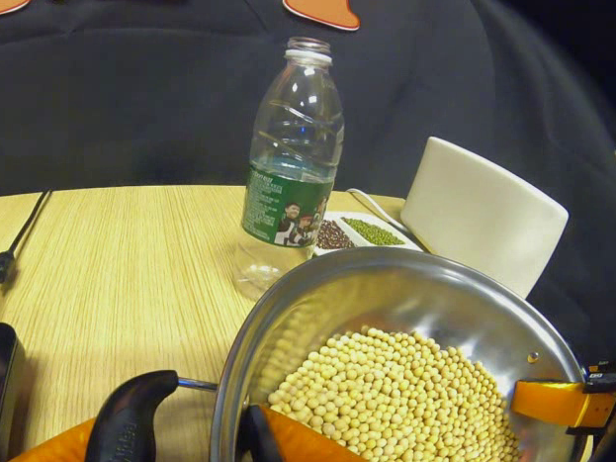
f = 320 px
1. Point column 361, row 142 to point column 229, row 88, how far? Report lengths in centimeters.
roughly 22.9 centimeters
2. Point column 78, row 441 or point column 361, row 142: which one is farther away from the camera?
Point column 361, row 142 is further.
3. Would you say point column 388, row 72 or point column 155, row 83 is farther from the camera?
It would be point column 388, row 72.
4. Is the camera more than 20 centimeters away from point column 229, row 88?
yes
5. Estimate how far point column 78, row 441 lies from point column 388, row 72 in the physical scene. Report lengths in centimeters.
That's roughly 61.1 centimeters.
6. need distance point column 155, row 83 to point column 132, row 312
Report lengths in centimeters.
37.4 centimeters
